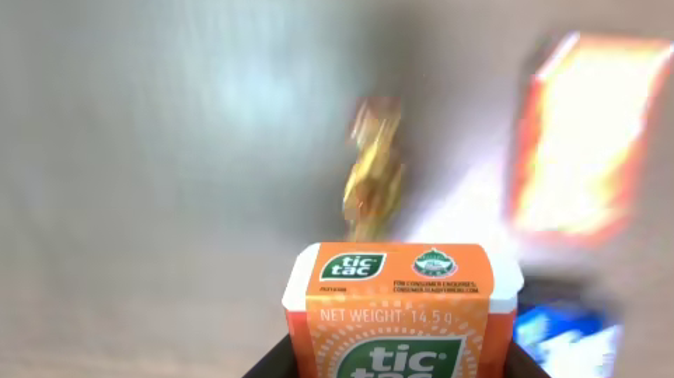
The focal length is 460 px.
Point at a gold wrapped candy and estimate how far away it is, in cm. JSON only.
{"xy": [374, 178], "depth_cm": 15.3}
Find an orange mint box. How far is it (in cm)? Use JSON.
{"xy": [401, 347], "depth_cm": 7.1}
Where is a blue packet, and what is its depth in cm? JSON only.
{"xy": [569, 339], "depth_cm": 18.2}
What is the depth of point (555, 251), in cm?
17.2
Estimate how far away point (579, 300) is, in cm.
17.8
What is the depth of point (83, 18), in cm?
14.3
